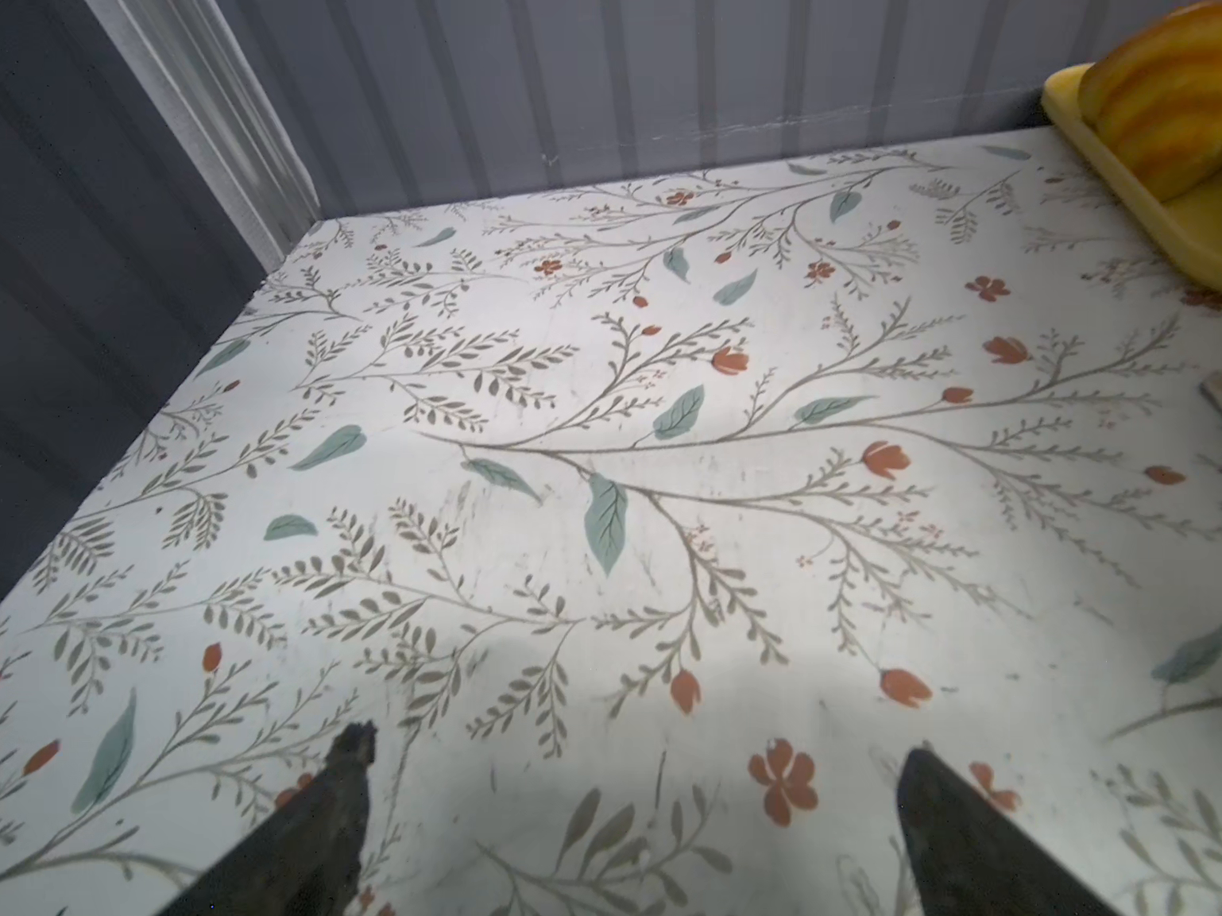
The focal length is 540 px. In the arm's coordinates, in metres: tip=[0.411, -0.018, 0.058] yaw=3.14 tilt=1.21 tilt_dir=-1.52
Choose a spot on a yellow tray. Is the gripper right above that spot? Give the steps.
Yellow tray: pixel (1192, 223)
Spot straight below the gripper: (653, 842)
Offset right in the picture: about 0.243 m
Offset up in the picture: about 0.198 m
Picture right, in the arm's axes = (cos(yaw), sin(yaw)) = (cos(3.14), sin(3.14)) = (-1.000, 0.002)
Picture up, in the arm's axes = (-sin(yaw), cos(yaw)) = (-0.002, -1.000)
Move = offset right * picture right + offset up * picture up = 0.243 * (-1.000, 0.002) + 0.198 * (-0.002, -1.000) = (-0.243, -0.198) m
Goal = tip + move = (0.411, -0.018) + (-0.243, -0.198) = (0.168, -0.216) m
Length of the move = sqrt((-0.243)^2 + (-0.198)^2) = 0.313 m
Lined up (within 0.02 m)? 0.313 >= 0.02, so no
